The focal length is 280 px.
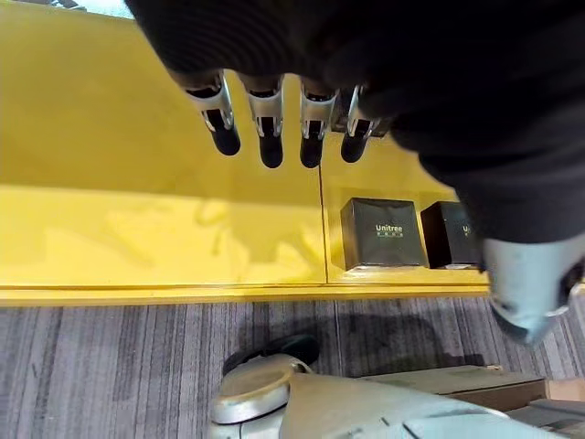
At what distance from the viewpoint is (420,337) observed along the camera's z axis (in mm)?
608

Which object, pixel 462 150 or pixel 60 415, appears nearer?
pixel 462 150

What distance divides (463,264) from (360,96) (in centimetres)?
40.3

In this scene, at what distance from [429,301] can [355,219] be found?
37.9cm

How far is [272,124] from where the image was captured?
152 mm

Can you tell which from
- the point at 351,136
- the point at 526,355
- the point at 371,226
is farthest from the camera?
the point at 526,355

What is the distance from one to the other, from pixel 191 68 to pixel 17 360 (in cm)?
62.3

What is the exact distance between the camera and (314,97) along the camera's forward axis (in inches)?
4.90

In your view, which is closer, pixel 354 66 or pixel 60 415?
pixel 354 66

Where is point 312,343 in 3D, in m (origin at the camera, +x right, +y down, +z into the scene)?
(0.029, 0.208, 0.554)

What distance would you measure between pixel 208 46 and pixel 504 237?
7.9 cm

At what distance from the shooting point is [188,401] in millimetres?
492

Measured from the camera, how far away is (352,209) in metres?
0.39

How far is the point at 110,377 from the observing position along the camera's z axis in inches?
18.85

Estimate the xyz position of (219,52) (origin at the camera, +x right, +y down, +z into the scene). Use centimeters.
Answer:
(-1.7, -4.1, 6.4)

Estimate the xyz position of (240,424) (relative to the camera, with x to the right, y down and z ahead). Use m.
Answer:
(-0.044, 0.145, 0.221)

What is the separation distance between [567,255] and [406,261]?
1.078 ft

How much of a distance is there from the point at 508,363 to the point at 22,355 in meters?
0.91

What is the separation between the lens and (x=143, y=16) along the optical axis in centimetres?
5.5

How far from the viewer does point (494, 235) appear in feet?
0.22

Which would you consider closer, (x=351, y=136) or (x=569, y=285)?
(x=569, y=285)

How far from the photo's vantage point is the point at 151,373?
49.0cm

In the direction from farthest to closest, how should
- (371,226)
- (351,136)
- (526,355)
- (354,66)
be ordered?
(526,355) > (371,226) > (351,136) > (354,66)
